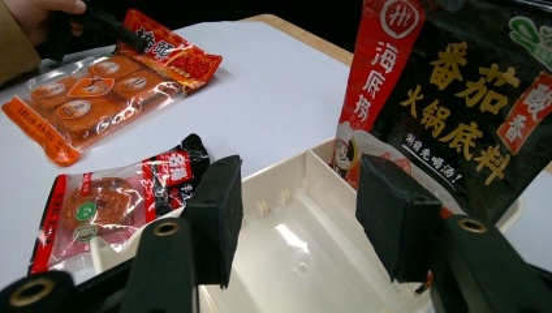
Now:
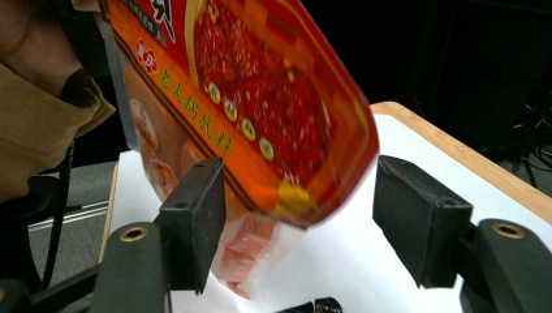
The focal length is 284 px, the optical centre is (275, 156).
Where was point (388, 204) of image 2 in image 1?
on the gripper
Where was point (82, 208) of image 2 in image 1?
out of view
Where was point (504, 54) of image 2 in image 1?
out of view
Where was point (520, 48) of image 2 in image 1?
out of view
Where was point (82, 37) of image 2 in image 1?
out of view
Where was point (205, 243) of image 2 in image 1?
on the gripper
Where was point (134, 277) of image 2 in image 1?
on the gripper
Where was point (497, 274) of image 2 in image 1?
on the gripper
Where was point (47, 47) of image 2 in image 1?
out of view
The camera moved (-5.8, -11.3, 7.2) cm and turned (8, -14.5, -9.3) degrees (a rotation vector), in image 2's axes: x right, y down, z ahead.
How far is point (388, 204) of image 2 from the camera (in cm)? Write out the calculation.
Match in image 1: it moves with the camera, so can't triangulate
Depth by eye ≈ 9.2 cm
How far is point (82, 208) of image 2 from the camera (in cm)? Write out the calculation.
Match in image 1: out of view, so can't triangulate
Depth by eye ≈ 131.3 cm
